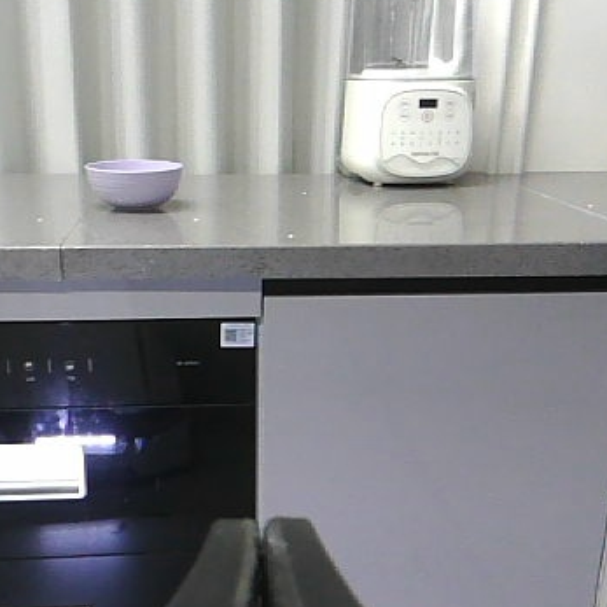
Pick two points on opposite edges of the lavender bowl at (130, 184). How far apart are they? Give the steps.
Real size ≈ 11.4 cm
Edge pixels: (91, 184), (177, 184)
Size in the image = 177 − 91 = 86 px
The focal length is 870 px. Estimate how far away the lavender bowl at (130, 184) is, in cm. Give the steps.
Distance from the camera = focal length × real size ÷ size in the image = 870 × 11.4 ÷ 86 = 115.3 cm
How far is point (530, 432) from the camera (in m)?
1.09
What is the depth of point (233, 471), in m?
1.09
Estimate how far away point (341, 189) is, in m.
1.39
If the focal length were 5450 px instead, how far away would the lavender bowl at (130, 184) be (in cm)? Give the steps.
Distance from the camera = focal length × real size ÷ size in the image = 5450 × 11.4 ÷ 86 = 722.4 cm
